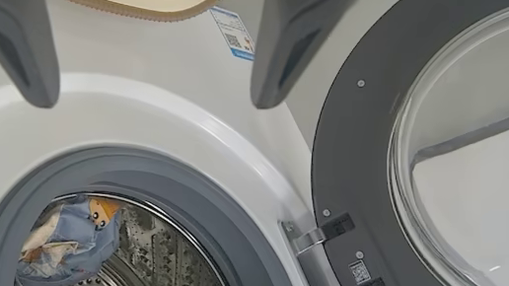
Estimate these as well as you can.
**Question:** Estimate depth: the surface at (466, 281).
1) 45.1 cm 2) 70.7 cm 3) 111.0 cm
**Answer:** 1) 45.1 cm

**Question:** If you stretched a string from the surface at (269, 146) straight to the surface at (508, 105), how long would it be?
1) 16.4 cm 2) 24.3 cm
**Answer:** 2) 24.3 cm

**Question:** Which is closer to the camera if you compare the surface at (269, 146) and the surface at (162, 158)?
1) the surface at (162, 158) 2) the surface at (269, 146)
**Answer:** 1) the surface at (162, 158)

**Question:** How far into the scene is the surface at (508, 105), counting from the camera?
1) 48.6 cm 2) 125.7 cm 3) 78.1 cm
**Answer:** 1) 48.6 cm

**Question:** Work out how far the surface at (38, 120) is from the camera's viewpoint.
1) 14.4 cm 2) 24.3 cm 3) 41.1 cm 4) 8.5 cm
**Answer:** 3) 41.1 cm

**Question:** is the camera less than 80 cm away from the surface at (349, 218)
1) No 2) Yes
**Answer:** 2) Yes

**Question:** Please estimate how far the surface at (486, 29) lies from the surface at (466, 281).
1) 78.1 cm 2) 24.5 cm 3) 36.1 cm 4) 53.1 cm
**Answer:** 2) 24.5 cm

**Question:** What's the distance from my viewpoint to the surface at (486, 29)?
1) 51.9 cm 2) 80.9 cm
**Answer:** 1) 51.9 cm

